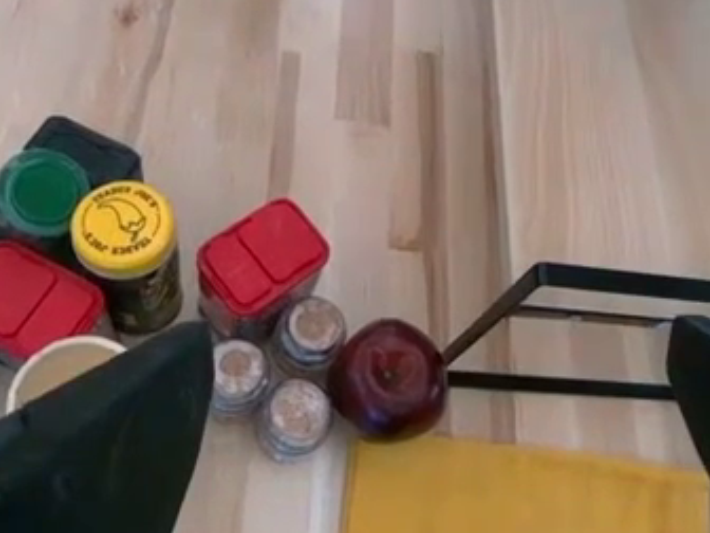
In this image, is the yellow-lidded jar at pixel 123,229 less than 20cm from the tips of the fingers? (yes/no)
No
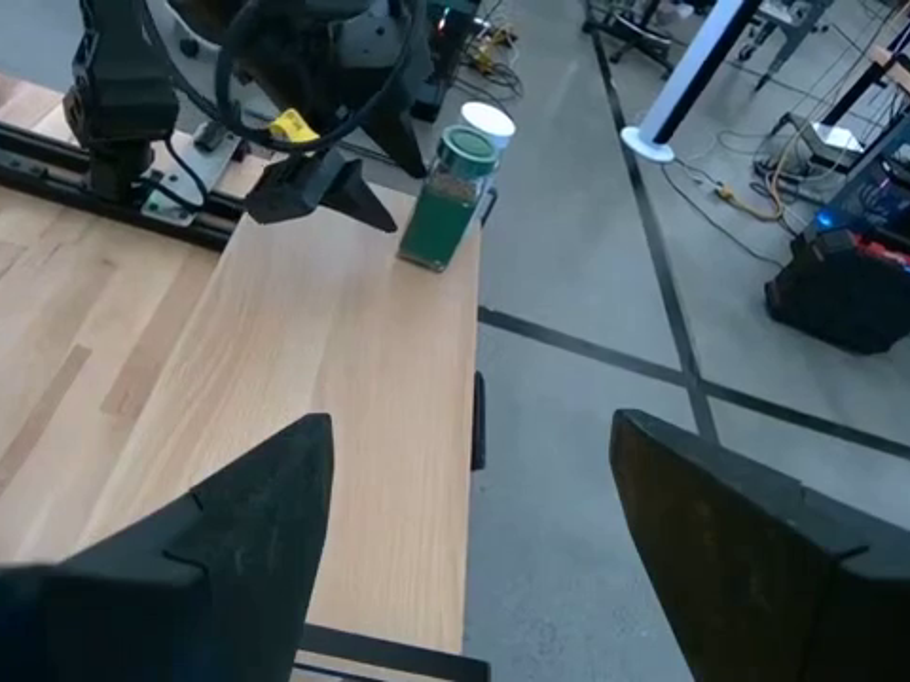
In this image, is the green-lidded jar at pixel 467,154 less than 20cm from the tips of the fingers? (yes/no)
No
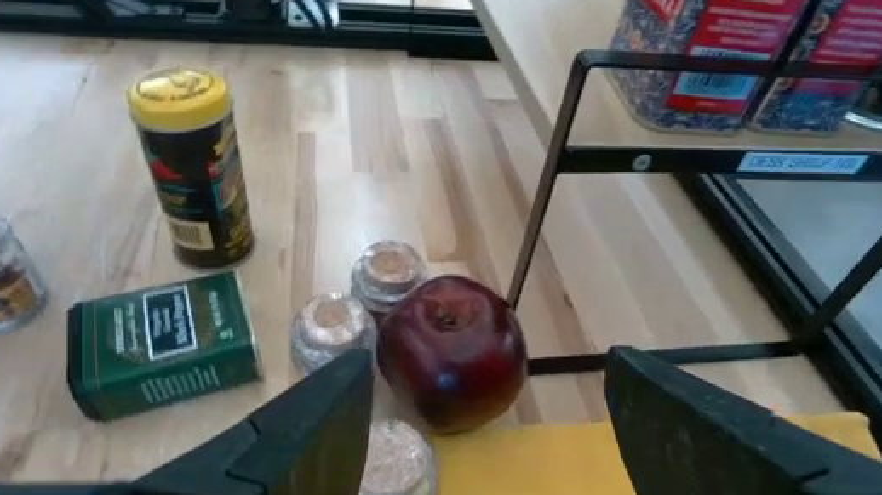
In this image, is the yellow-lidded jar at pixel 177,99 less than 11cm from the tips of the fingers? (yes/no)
No
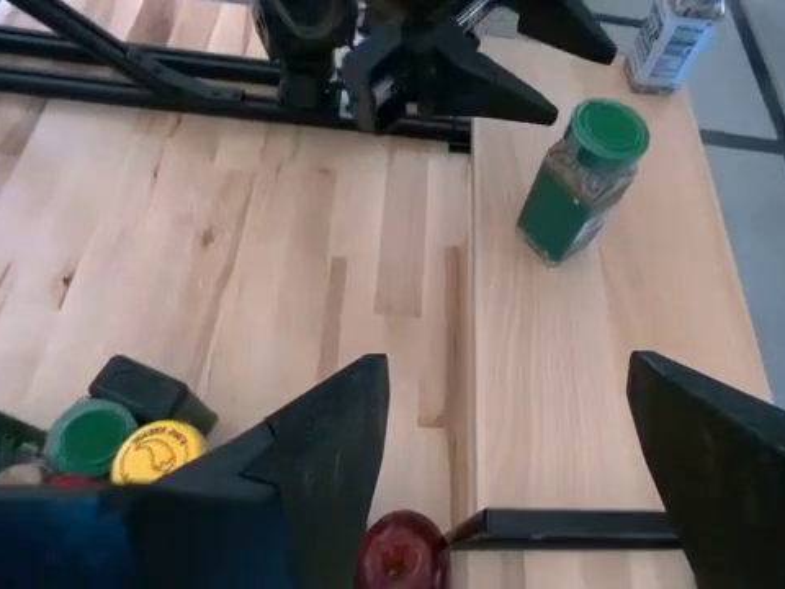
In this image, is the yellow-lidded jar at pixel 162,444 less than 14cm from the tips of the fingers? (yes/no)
No
